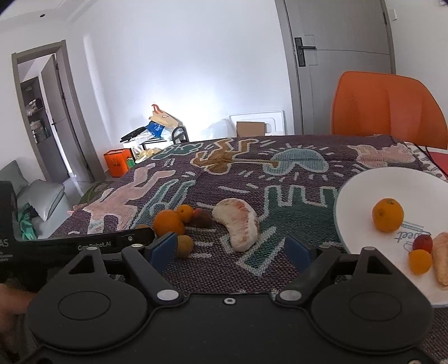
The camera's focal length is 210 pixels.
Across, is the pomelo segment at (240, 224) bigger than 50mm?
Options: Yes | No
No
Between the orange chair at (389, 106) and the grey door at (335, 55), which is further from where the shot was taken?
Options: the orange chair | the grey door
the grey door
Tell me how far into the scene the white plate at (364, 196) sits, measured from the camera.
Options: 1801mm | 210mm | 429mm | 879mm
210mm
Could you work out the distance between the grey door at (335, 55) and the orange chair at (389, 106)?
Options: 963mm | 3328mm | 1790mm
963mm
